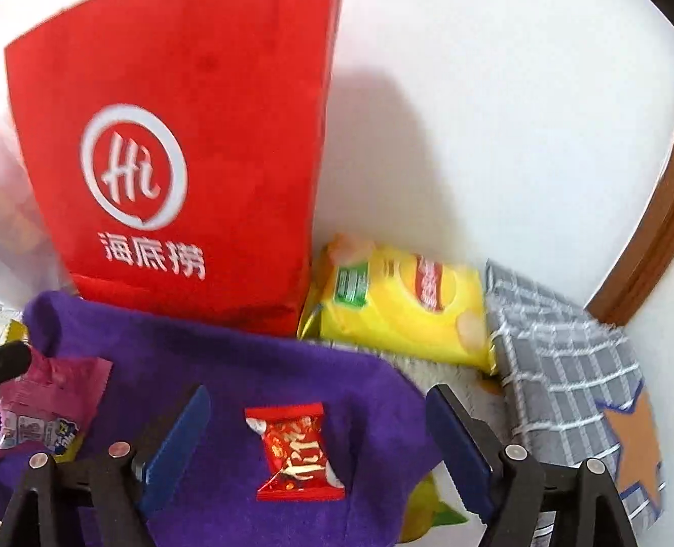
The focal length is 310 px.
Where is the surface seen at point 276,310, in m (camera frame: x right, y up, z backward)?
(-0.043, -0.026, -0.218)

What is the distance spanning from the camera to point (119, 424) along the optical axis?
170mm

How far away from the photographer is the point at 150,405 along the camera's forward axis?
0.188 meters

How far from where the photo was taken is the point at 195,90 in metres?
0.118

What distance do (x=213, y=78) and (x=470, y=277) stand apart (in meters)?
0.288

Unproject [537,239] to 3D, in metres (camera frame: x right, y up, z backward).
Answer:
(0.245, 0.046, -0.323)

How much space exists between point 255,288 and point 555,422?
0.274m

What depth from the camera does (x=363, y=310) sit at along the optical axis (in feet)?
0.804

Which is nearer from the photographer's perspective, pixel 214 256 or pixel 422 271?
pixel 214 256

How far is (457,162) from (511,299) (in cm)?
15.2

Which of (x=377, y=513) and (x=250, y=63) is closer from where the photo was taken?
(x=250, y=63)

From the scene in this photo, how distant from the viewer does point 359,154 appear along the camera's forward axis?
0.275m

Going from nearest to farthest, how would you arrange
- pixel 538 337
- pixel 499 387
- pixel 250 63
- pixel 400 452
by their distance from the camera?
pixel 250 63, pixel 400 452, pixel 499 387, pixel 538 337

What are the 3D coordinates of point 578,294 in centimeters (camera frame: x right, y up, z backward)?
(37.5, -2.1, -37.6)

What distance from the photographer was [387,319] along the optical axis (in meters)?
0.247

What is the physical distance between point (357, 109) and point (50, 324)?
34.5 centimetres

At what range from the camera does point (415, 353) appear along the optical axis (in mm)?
252

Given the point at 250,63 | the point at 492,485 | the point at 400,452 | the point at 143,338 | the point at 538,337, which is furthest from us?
the point at 538,337

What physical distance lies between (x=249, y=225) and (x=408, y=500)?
8.28 inches

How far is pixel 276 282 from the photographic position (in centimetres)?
19.8

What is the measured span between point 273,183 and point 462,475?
0.484ft

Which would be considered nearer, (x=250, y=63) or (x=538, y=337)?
(x=250, y=63)

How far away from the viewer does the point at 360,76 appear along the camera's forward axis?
228mm
